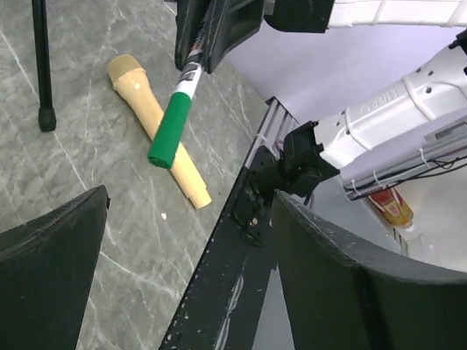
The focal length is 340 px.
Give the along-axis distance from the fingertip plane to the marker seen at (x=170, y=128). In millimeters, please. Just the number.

26

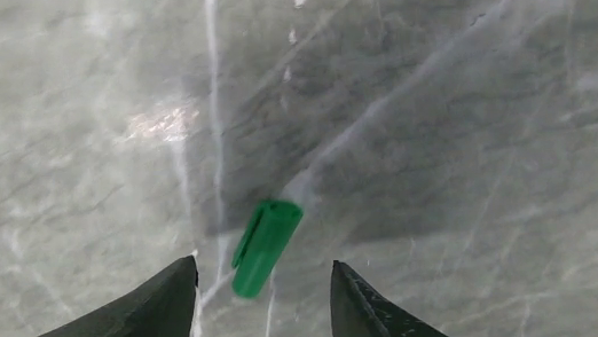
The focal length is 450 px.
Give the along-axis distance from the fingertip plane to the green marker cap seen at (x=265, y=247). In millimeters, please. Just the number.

9

